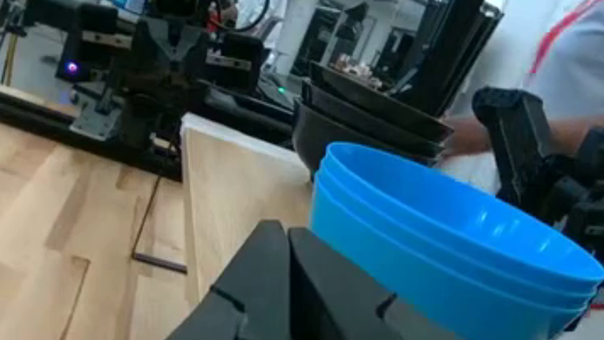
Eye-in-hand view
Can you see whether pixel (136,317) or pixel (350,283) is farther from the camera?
Looks like pixel (136,317).

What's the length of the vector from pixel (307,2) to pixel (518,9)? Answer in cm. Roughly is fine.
roughly 161 centimeters

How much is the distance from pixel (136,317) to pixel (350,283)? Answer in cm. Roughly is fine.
About 40 centimeters apart.

